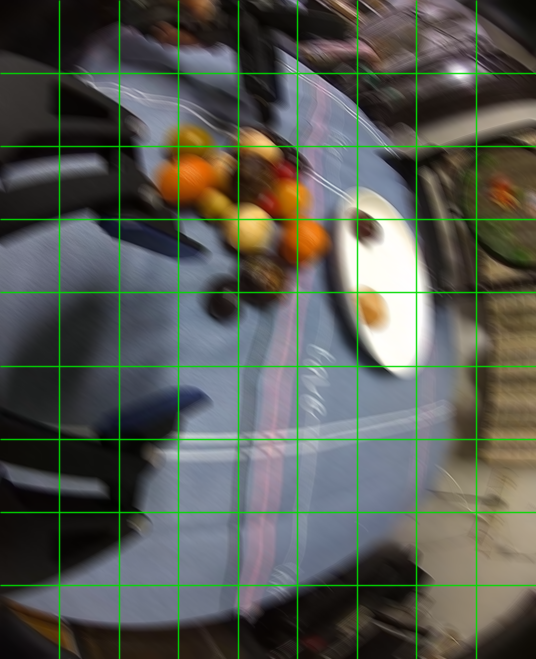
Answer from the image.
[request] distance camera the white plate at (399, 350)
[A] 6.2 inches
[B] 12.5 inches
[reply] [B] 12.5 inches
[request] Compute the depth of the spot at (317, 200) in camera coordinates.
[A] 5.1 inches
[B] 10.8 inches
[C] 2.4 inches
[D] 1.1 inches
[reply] [B] 10.8 inches
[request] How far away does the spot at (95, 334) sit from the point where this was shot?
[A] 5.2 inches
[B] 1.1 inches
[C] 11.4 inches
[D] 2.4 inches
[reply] [A] 5.2 inches
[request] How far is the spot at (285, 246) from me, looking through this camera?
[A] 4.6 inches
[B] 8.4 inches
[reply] [B] 8.4 inches
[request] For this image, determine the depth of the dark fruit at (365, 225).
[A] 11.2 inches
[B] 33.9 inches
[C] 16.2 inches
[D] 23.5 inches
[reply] [A] 11.2 inches
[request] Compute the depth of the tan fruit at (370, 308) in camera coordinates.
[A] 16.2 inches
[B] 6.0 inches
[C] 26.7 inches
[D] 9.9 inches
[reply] [D] 9.9 inches
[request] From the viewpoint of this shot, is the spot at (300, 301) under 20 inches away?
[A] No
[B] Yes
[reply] [B] Yes
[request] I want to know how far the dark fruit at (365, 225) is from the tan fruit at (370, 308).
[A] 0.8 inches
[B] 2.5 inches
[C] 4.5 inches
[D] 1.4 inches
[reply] [C] 4.5 inches
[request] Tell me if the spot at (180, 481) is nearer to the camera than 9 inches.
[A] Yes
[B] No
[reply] [A] Yes
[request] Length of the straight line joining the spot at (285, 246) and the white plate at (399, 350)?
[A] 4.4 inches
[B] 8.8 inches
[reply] [B] 8.8 inches
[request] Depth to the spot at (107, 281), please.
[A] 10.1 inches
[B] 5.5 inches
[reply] [B] 5.5 inches
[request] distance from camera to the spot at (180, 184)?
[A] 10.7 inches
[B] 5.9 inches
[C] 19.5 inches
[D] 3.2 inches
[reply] [B] 5.9 inches
